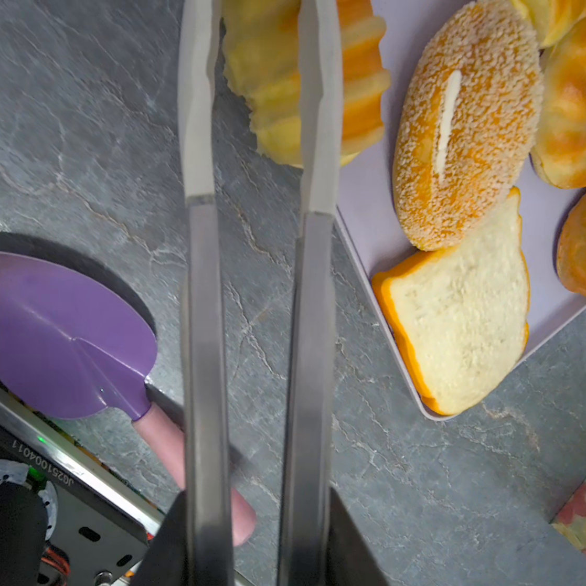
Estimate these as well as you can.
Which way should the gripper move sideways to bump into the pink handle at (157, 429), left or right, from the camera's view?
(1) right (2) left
2
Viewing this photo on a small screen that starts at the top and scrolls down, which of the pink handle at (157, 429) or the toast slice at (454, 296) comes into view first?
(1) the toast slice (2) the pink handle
1
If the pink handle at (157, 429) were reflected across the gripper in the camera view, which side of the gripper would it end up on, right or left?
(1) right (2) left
1
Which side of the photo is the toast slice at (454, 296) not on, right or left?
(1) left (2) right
1
